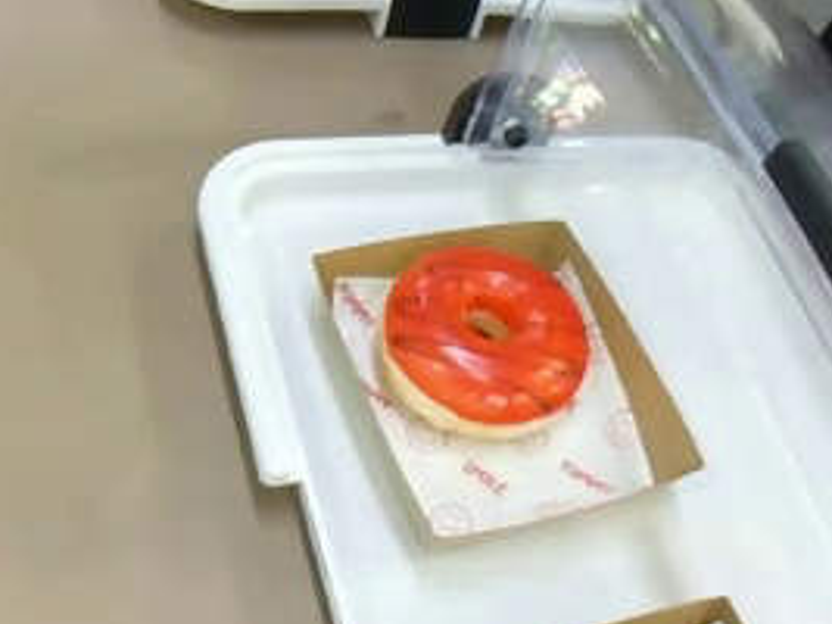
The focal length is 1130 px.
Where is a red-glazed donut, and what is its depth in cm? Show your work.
Position in the image: (484, 341)
Edge pixels: (383, 318), (583, 368)
Span in the image = √((583 − 383)² + (368 − 318)²) = 206 px
Physical span ≈ 8.7 cm
Distance = focal length × physical span ÷ span in the image = 1130 × 8.7 ÷ 206 = 47.7 cm
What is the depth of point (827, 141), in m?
0.35
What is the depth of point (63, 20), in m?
0.59
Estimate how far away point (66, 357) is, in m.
0.47
